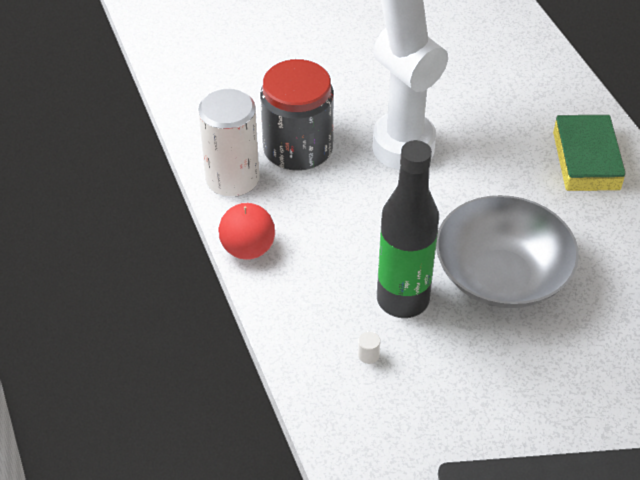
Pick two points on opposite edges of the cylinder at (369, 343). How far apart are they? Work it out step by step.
Physical size ~ 3.3 cm
Edge pixels: (369, 332), (369, 363)
Size in pixels = 363 - 332 = 31 px
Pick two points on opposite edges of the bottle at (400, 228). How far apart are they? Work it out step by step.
Physical size ~ 5.8 cm
Edge pixels: (381, 226), (437, 232)
Size in pixels = sqrt((437 - 381)**2 + (232 - 226)**2) = 56 px
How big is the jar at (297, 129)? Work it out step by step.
Physical size ~ 13.2 cm
Edge pixels: (297, 59), (297, 169)
Size in pixels = 169 - 59 = 110 px
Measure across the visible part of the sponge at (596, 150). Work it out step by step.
Physical size ~ 7.3 cm
Edge pixels: (559, 158), (618, 146)
Size in pixels = sqrt((618 - 559)**2 + (158 - 146)**2) = 60 px
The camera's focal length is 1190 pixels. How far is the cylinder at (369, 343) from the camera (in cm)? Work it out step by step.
Distance from the camera = focal length * physical size / size in pixels = 1190 * 3.3 / 31 = 126.7 cm
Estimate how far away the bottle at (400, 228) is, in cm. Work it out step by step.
Distance from the camera = focal length * physical size / size in pixels = 1190 * 5.8 / 56 = 123.2 cm
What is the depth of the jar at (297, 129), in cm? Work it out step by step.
Distance from the camera = focal length * physical size / size in pixels = 1190 * 13.2 / 110 = 142.8 cm
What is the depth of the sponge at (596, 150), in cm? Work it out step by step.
Distance from the camera = focal length * physical size / size in pixels = 1190 * 7.3 / 60 = 144.8 cm
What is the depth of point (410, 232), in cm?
120.5
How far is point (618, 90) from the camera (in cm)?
294.5
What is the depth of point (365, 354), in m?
1.260
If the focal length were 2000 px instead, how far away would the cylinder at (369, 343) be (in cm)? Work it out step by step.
Distance from the camera = focal length * physical size / size in pixels = 2000 * 3.3 / 31 = 212.9 cm
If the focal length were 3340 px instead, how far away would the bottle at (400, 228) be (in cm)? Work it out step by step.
Distance from the camera = focal length * physical size / size in pixels = 3340 * 5.8 / 56 = 345.9 cm
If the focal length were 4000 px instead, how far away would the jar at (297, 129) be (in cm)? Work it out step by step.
Distance from the camera = focal length * physical size / size in pixels = 4000 * 13.2 / 110 = 480.0 cm
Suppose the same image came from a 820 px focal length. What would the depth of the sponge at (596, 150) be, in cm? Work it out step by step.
Distance from the camera = focal length * physical size / size in pixels = 820 * 7.3 / 60 = 99.8 cm
